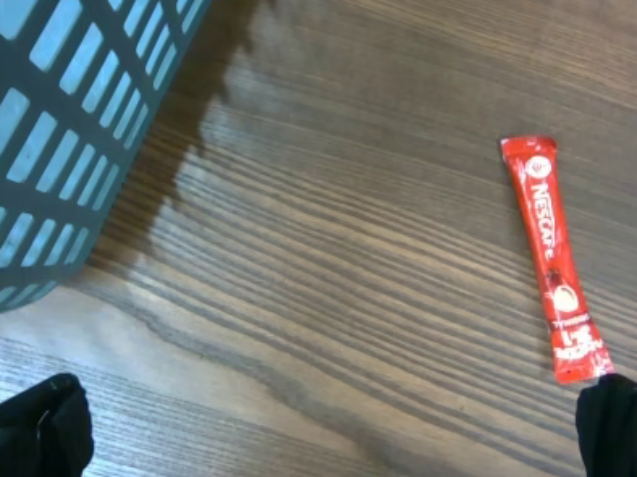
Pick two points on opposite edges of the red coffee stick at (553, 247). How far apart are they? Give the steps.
True size ≈ 15.2 cm
Endpoints: (526, 138), (586, 378)
Size in pixels = √((586 − 526)² + (378 − 138)²) = 247 px
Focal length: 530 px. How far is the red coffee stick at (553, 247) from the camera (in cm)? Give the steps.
Distance = focal length × true size / size in pixels = 530 × 15.2 / 247 = 32.6 cm
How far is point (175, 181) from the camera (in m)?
0.32
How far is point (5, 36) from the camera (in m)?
0.15
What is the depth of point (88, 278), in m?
0.31
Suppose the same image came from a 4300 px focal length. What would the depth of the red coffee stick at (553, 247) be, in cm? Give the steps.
Distance = focal length × true size / size in pixels = 4300 × 15.2 / 247 = 264.6 cm
